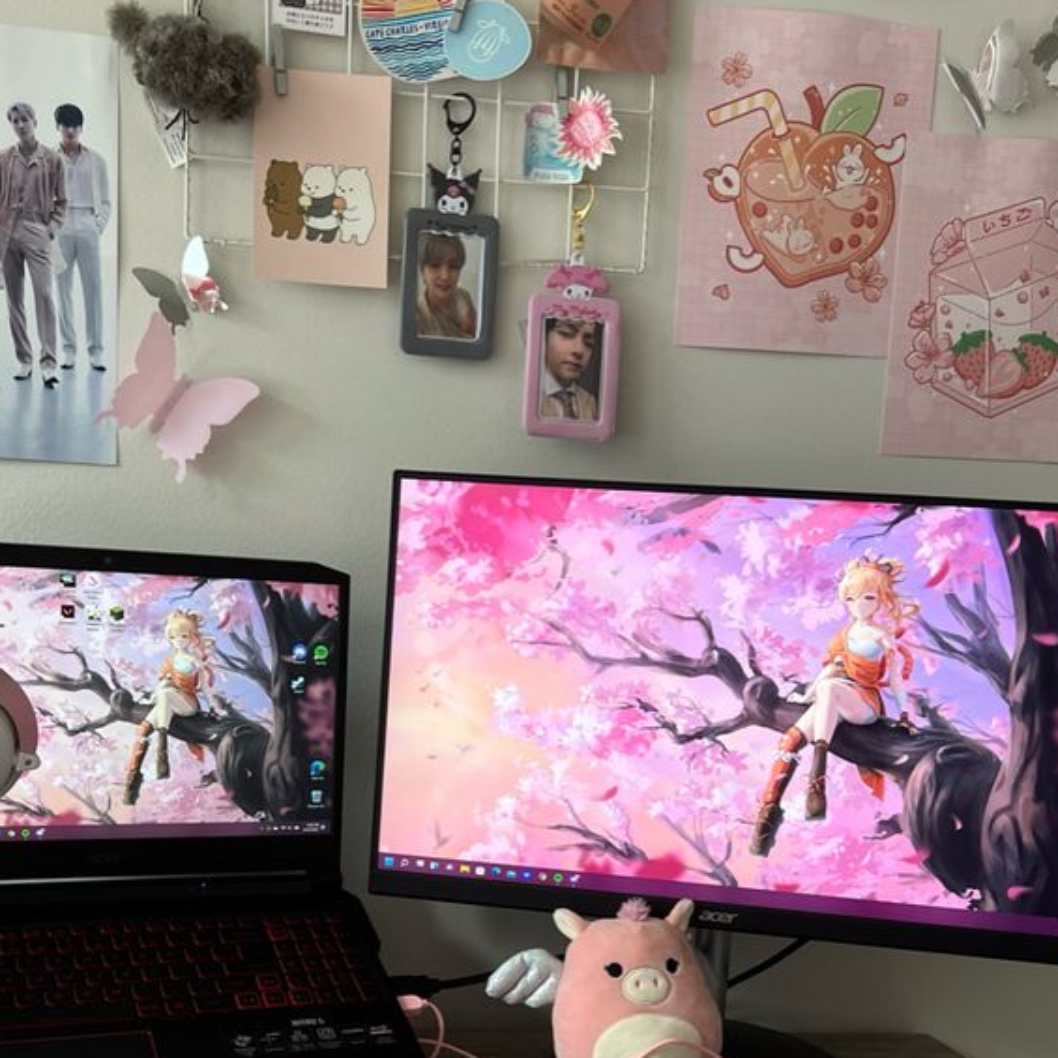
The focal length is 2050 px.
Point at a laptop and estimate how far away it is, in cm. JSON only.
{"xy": [109, 864], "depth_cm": 139.6}
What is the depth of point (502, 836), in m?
1.405
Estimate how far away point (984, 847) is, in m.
1.352
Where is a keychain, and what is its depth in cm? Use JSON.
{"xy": [450, 259], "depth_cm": 150.9}
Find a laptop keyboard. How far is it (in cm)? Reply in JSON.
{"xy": [103, 972], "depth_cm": 132.8}
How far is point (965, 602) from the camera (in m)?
1.340
